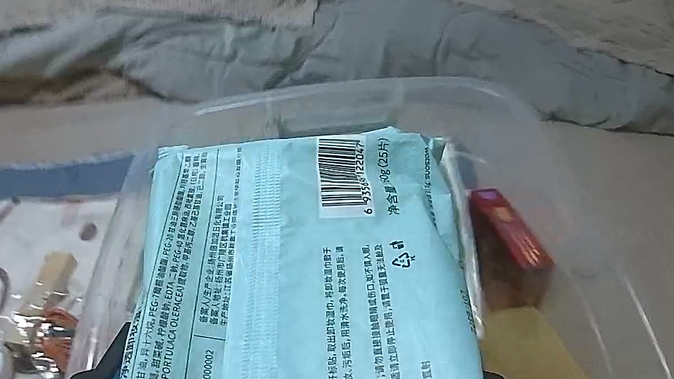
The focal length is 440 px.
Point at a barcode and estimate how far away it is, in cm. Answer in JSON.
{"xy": [341, 173], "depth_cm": 11.9}
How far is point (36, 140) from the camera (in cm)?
64.9
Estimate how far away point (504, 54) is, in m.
0.600
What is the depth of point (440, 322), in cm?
9.1
